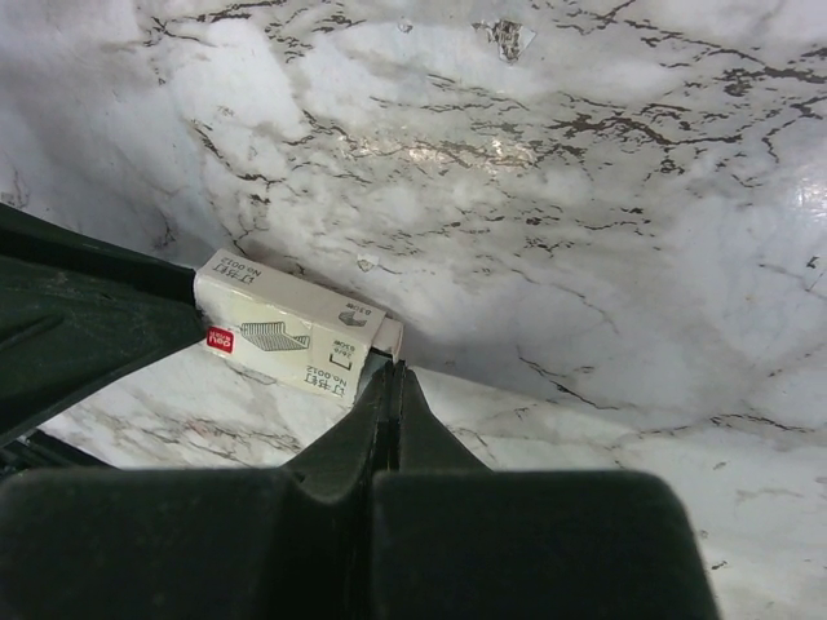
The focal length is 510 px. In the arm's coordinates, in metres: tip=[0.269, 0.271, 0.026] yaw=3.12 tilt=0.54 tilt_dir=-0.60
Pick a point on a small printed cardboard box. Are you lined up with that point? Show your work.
Small printed cardboard box: pixel (297, 332)
Where the gripper would land: (413, 358)
Offset right in the image ≈ -0.027 m
Offset up in the image ≈ 0.013 m
Image right, in the arm's axes = (cos(yaw), sin(yaw)) = (cos(3.12), sin(3.12)) = (-1.000, 0.022)
Image up, in the arm's axes = (-sin(yaw), cos(yaw)) = (-0.022, -1.000)
Move = offset right · image right + offset up · image up = -0.027 · (-1.000, 0.022) + 0.013 · (-0.022, -1.000) = (0.027, -0.014) m
Goal = tip + move = (0.269, 0.271) + (0.027, -0.014) = (0.296, 0.257) m
Distance to move = √(0.027² + (-0.014)²) = 0.030 m
Lined up (within 0.02 m)? 0.030 ≥ 0.02, so no
